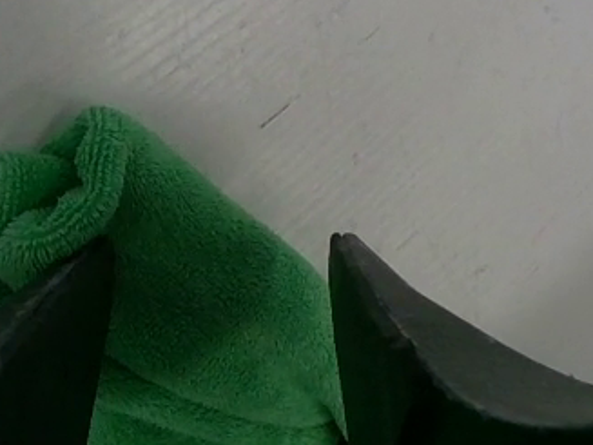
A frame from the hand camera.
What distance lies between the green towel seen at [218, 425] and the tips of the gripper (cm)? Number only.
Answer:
5.6
